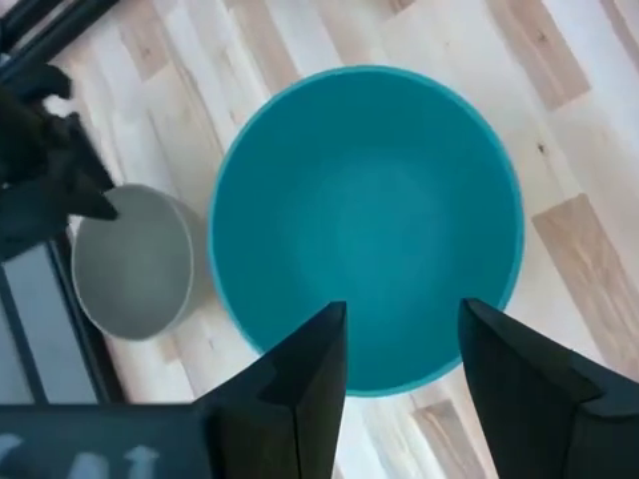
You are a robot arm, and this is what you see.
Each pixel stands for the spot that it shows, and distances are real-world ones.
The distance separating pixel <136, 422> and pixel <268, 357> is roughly four centimetres.
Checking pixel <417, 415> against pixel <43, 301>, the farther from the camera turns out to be pixel <43, 301>.
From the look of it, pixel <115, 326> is forty-four centimetres from the camera.
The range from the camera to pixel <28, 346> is fifty-eight centimetres.
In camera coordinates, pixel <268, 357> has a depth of seven centimetres.
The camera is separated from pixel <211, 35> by forty-eight centimetres.
